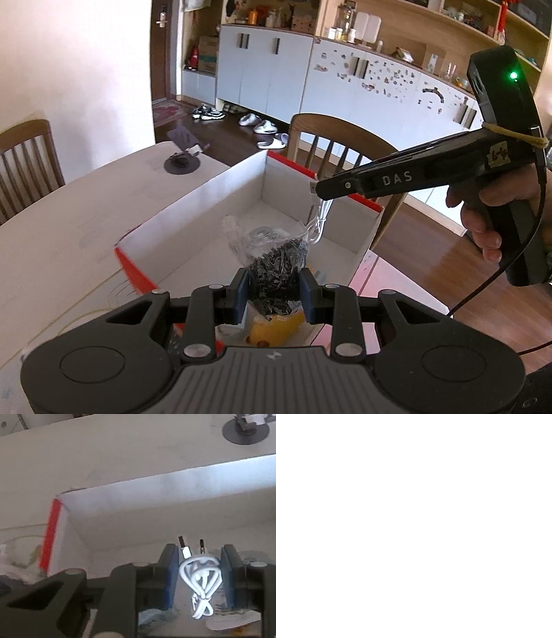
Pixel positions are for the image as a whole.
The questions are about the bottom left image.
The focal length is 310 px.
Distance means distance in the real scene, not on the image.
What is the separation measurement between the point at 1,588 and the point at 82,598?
0.323ft

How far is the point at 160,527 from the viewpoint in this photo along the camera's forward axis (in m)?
0.38

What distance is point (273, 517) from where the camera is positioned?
14.09 inches

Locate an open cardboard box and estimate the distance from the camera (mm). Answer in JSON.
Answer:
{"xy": [178, 490], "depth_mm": 328}

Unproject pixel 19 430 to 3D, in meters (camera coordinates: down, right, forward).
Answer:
(-0.434, -0.588, 1.371)

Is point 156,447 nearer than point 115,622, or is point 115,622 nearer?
point 115,622

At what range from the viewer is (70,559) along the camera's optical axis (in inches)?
13.59

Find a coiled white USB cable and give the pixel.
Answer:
[202,575]

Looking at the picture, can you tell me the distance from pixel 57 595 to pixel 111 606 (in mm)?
17

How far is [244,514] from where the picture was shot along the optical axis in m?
0.35

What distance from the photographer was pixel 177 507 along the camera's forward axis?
34.9 centimetres

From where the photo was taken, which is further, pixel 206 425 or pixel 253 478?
pixel 206 425

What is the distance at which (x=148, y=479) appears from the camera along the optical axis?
31.9 cm

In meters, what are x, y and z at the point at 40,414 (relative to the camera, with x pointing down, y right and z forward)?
(-0.510, -0.492, 1.379)

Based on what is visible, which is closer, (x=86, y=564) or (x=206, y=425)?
(x=86, y=564)

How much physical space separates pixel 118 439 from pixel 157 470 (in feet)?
0.42

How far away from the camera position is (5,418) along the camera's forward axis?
4.112ft

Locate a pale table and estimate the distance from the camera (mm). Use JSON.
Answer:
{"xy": [108, 461], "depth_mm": 536}

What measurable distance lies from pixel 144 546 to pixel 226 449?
8.43 inches

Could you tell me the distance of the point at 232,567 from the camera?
0.10m

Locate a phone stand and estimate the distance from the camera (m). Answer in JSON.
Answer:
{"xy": [246, 417], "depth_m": 0.433}
